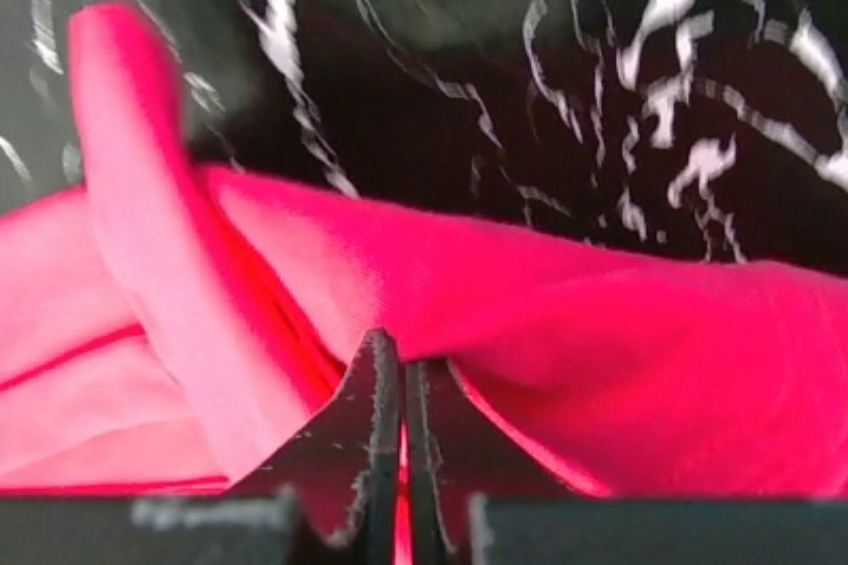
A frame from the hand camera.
The red cloth located at (713, 398) is located 0.073 metres from the end effector's fingertips.
